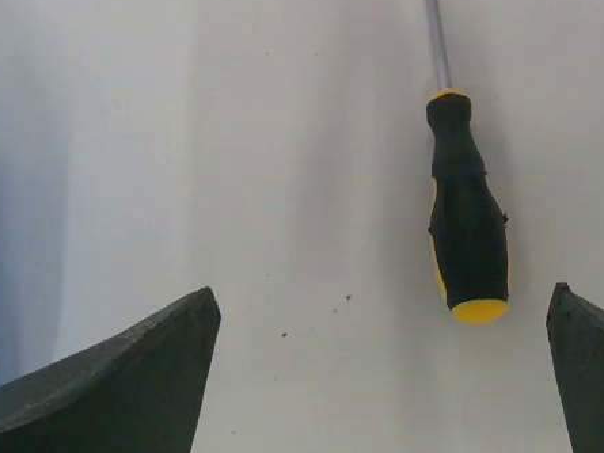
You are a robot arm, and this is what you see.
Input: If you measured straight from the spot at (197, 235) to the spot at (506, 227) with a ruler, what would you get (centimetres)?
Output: 13.7 cm or so.
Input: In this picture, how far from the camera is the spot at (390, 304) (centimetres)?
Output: Around 23.4 cm.
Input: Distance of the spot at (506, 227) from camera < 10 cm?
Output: no
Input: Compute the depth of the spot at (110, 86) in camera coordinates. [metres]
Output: The camera is 0.327 m from the spot at (110, 86).
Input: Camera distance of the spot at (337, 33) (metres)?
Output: The camera is 0.298 m from the spot at (337, 33).
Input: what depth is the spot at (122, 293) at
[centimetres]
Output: Its depth is about 27.3 cm.
